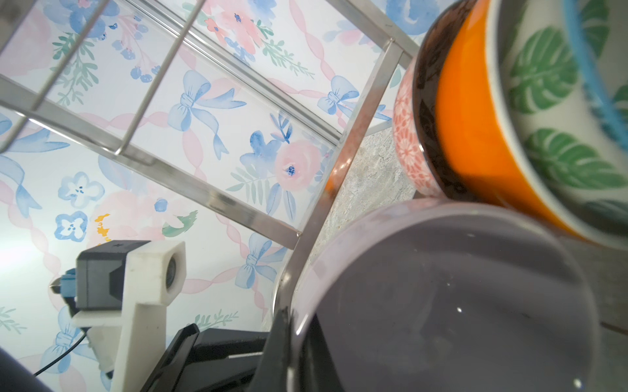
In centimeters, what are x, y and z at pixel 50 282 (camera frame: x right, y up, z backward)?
(-50.9, -16.8, -45.3)

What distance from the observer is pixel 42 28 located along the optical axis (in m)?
0.45

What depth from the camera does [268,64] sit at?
19.77 inches

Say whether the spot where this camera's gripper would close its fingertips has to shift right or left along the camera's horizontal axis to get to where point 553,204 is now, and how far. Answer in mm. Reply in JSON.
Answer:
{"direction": "right", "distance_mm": 76}

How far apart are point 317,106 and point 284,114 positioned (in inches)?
3.90

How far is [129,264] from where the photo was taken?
11.8 cm

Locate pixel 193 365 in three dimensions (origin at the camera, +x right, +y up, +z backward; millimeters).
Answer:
(-63, -96, -133)

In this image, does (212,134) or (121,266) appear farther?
(212,134)

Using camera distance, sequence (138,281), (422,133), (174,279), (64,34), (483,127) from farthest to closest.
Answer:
(64,34) > (174,279) > (138,281) > (422,133) > (483,127)

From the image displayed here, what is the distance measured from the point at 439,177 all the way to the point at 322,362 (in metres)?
0.08

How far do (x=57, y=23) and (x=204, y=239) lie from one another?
525mm

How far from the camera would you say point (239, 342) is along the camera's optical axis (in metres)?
0.15

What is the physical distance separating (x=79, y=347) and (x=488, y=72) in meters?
0.74

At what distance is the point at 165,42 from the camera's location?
0.52 metres

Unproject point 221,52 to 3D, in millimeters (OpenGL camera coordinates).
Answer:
(-180, 324, -529)

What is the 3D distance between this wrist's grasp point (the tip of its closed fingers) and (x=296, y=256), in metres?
0.04

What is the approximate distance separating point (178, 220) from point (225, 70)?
1.193 ft

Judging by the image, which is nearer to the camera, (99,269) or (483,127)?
(483,127)

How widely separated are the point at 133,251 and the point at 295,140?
0.54 m

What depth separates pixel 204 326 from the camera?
1.815 feet

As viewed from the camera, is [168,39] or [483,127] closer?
[483,127]

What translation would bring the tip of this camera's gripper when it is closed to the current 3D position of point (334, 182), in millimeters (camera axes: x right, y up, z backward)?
(25, 59, -50)

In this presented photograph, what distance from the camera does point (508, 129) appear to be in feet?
0.22

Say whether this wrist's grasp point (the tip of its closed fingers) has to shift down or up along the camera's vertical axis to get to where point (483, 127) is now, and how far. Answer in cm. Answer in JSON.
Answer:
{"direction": "up", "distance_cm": 7.2}

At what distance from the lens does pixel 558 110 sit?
0.182 ft

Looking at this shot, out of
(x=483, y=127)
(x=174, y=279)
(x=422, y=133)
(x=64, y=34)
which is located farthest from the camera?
(x=64, y=34)

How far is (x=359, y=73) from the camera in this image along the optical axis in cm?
39.3
